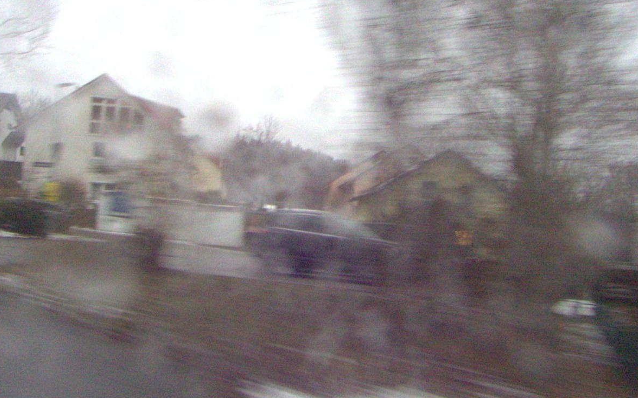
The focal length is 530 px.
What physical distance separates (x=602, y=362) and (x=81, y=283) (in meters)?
10.9

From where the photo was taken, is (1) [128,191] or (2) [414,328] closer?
(2) [414,328]

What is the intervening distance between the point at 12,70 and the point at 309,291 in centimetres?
2289

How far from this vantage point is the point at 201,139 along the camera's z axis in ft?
32.9

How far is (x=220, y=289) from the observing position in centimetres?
813

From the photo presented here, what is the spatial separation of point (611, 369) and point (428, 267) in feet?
17.2

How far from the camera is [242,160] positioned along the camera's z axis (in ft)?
35.7

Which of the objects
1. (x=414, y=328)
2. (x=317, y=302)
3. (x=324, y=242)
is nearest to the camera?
(x=414, y=328)

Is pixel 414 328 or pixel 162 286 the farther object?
pixel 162 286

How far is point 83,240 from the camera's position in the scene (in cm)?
1839

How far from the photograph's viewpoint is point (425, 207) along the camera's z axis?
8.66 meters

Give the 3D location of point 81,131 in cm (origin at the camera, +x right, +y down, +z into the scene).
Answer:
(-1744, -475, 3802)

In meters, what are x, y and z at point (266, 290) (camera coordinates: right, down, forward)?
(-0.83, 1.38, 8.30)

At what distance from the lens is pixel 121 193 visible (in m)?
10.5

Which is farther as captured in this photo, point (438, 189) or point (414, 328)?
point (438, 189)

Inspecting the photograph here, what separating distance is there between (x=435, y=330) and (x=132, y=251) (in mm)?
6893

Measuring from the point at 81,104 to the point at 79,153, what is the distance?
138 inches

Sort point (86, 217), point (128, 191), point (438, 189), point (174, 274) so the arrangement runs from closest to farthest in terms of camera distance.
point (438, 189)
point (174, 274)
point (128, 191)
point (86, 217)

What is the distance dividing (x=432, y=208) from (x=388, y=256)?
3.17 meters

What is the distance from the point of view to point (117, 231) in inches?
409

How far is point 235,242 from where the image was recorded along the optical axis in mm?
32917

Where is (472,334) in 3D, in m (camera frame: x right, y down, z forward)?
(2.40, 2.06, 8.58)

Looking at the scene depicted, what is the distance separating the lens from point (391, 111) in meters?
6.22
